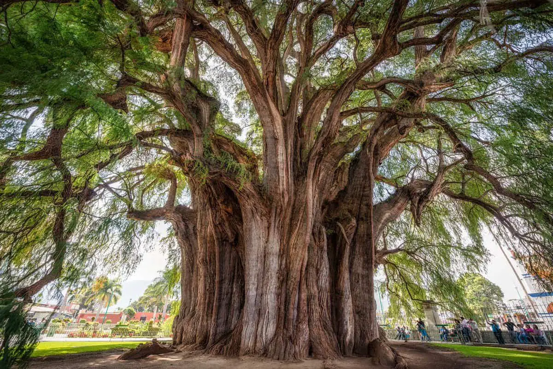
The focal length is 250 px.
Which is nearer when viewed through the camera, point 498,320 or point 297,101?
point 297,101

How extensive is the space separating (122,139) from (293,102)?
3.22 metres

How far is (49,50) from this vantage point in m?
2.54

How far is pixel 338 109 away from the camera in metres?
4.47

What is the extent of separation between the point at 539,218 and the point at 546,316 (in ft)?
22.5

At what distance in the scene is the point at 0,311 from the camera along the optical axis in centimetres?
170

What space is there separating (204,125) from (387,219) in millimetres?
4534

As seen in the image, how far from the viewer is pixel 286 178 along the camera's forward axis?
4.57 m

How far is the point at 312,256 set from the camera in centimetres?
468

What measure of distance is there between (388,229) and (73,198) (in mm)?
7543

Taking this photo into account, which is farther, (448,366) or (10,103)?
(448,366)

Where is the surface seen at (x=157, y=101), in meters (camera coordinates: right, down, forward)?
(-2.53, -1.77, 5.39)

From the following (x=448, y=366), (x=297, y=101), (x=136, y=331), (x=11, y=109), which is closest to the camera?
(x=11, y=109)

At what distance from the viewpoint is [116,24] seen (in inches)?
141

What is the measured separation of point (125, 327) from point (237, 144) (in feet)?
66.2

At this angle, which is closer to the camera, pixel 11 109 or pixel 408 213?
pixel 11 109

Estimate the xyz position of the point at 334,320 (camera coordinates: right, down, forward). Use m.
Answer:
(1.04, 2.43, 4.51)

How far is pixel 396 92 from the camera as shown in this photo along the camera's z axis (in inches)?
261

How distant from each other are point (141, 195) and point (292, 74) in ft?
16.3

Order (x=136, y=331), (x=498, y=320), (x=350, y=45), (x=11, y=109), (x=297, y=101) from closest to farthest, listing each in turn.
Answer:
(x=11, y=109), (x=297, y=101), (x=350, y=45), (x=498, y=320), (x=136, y=331)

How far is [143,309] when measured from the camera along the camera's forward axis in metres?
51.8

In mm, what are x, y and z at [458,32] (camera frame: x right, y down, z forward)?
(3449, -2869, 4781)

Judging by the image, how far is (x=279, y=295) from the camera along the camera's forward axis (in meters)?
4.14
